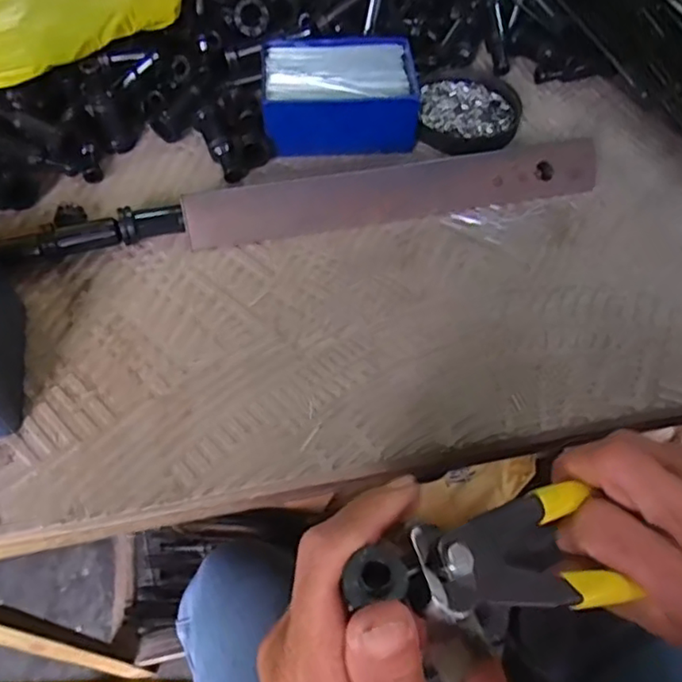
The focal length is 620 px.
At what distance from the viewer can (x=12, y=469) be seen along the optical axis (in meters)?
0.324

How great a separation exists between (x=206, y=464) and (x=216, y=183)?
215 mm

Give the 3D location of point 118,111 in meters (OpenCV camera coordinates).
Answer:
(-0.159, -0.164, 0.443)

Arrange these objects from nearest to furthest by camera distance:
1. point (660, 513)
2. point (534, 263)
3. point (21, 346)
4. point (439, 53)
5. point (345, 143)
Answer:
point (660, 513), point (21, 346), point (534, 263), point (345, 143), point (439, 53)

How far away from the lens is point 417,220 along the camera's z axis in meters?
0.425

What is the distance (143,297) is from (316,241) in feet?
0.382

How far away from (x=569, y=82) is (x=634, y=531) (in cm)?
41.2

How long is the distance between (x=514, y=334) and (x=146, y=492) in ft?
0.746

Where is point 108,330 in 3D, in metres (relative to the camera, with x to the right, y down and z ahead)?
(-0.140, -0.006, 0.372)

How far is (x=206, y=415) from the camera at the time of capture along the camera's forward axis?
34.0 centimetres

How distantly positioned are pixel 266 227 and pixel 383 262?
0.082 metres

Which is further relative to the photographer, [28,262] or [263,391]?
[28,262]

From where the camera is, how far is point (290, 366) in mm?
359

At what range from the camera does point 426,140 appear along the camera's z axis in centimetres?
46.6

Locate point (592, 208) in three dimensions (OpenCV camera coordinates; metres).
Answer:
(0.177, -0.093, 0.434)

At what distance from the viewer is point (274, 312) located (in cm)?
38.1

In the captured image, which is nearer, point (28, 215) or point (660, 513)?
point (660, 513)

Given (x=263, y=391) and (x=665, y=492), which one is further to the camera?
(x=263, y=391)

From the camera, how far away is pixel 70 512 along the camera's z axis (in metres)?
0.310

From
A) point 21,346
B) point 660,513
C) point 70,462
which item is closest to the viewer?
point 660,513

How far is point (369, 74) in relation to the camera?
17.64 inches

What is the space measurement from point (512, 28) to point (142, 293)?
1.243 ft

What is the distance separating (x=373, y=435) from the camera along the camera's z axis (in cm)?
33.4
